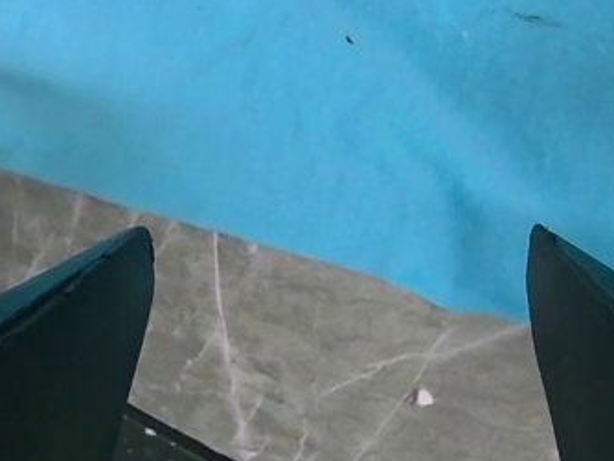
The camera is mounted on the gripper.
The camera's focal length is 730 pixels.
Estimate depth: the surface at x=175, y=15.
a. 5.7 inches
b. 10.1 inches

b.

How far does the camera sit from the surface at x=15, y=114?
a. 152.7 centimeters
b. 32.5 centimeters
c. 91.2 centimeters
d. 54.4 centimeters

b.

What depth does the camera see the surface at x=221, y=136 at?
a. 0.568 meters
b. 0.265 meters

b.

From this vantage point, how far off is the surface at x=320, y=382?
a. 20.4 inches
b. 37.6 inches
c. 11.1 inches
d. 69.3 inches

c.

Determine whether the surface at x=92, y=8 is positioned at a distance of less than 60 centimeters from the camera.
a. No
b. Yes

b.

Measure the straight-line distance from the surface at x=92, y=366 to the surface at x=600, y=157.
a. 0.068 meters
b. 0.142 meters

b.

